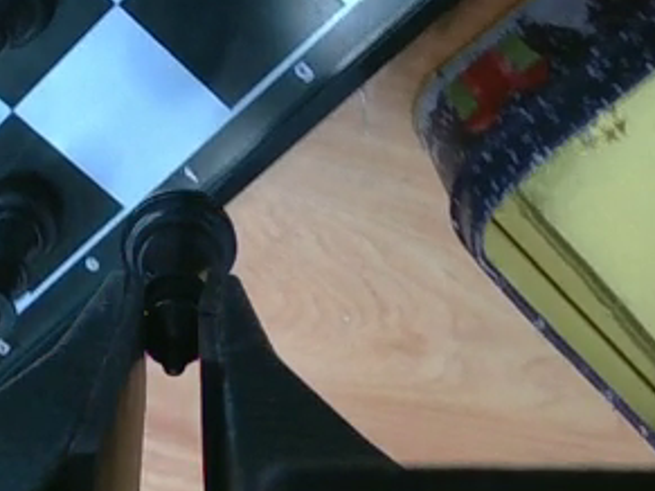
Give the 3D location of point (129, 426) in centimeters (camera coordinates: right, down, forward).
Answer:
(-1.8, 1.6, 8.6)

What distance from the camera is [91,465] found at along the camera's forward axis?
0.246 feet

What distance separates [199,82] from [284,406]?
11.2cm

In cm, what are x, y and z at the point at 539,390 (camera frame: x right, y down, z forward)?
(5.3, 3.7, 26.1)

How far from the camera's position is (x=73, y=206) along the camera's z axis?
202 millimetres

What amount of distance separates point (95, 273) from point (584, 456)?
143mm

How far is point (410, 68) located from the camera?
213 mm

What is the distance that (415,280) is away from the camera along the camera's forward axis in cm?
24.0

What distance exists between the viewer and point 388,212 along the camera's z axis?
0.23 m

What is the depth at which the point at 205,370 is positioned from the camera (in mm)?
102

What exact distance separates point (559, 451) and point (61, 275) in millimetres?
143

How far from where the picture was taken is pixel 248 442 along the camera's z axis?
0.08 m

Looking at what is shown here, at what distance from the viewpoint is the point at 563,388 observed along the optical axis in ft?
0.86

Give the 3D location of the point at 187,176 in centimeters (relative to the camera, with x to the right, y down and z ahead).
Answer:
(-3.0, -1.5, 20.2)

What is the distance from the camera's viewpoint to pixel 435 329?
0.25 m
